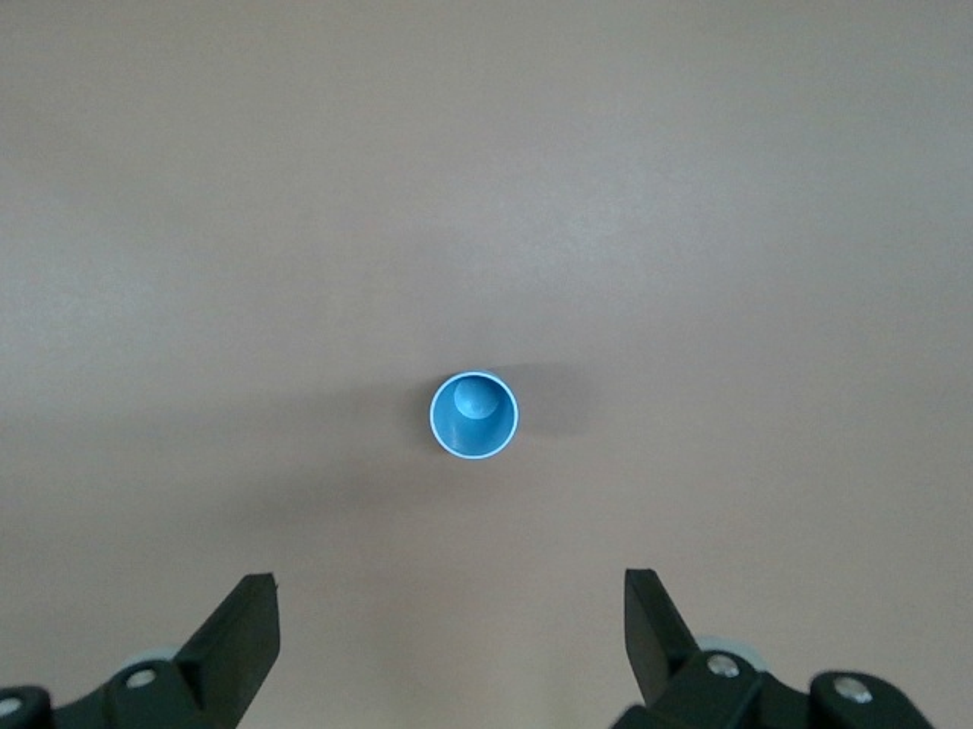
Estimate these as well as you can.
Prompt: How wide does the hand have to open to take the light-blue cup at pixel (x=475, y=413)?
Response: 8.6 cm

